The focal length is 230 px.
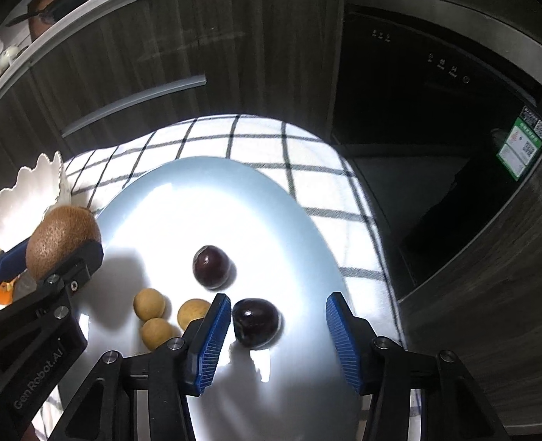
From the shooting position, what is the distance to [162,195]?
206 millimetres

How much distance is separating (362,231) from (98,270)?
9.18 inches

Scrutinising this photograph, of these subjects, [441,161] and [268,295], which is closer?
[268,295]

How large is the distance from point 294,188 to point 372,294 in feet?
0.38

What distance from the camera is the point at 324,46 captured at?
55.7 centimetres

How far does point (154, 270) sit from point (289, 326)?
0.370 feet

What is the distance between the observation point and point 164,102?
2.066 ft

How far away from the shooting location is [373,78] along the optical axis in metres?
0.60

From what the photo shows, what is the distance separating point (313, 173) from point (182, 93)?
620mm

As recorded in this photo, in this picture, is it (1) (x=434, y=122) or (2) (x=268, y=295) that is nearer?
(2) (x=268, y=295)

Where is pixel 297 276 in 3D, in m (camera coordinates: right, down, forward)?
(0.017, 0.037, 0.150)

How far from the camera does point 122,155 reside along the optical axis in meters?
0.28

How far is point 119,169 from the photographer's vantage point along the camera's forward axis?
0.26m

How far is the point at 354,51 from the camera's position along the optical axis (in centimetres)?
52.4

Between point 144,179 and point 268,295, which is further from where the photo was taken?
point 144,179

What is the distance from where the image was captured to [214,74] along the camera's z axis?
59.5 cm

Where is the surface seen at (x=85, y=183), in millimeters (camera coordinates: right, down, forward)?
(-263, -58, 252)

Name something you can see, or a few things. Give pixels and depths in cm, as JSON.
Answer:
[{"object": "plate", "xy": [198, 203], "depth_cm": 20.2}, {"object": "dark plum", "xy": [256, 326], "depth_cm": 11.8}]
